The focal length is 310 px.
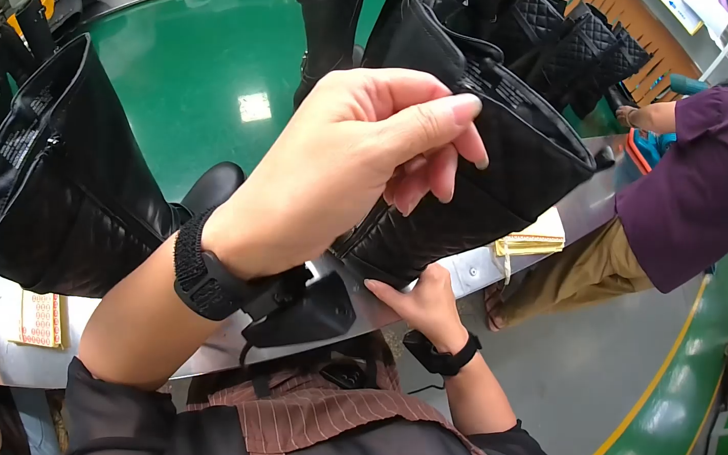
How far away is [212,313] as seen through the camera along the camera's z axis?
0.439 feet

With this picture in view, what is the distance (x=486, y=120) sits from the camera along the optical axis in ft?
0.485

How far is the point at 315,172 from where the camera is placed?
108 millimetres

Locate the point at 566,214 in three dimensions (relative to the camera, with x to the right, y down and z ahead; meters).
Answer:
(1.009, -0.055, 1.326)

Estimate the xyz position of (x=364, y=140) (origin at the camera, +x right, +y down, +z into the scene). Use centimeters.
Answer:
(0.0, -3.1, 11.0)

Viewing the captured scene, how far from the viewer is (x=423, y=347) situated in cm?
38.3

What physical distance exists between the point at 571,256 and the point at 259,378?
2.928 ft

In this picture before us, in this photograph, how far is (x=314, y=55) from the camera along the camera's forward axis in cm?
39.0

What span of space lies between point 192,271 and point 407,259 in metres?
0.235

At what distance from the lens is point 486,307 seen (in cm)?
128.2

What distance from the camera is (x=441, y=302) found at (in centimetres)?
35.3

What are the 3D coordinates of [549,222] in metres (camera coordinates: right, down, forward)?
(0.361, -0.007, 0.533)

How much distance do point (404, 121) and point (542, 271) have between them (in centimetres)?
107.3

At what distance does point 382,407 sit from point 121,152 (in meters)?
0.292

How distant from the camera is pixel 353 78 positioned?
4.76 inches

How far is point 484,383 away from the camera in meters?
0.337

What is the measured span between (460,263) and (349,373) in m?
0.252
